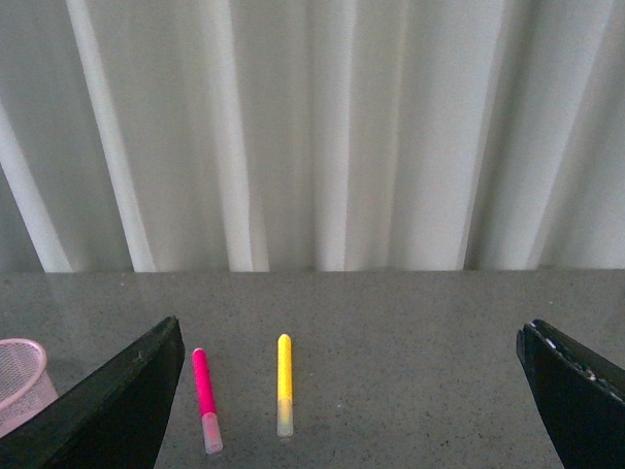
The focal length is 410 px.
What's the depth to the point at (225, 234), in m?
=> Somewhere near 0.66m.
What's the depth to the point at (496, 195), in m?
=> Somewhere near 0.65m.
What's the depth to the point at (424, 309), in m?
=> Somewhere near 0.57m.
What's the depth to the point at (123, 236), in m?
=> Somewhere near 0.69m.
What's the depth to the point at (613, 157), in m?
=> Somewhere near 0.58m.
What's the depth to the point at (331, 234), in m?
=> Somewhere near 0.64m.
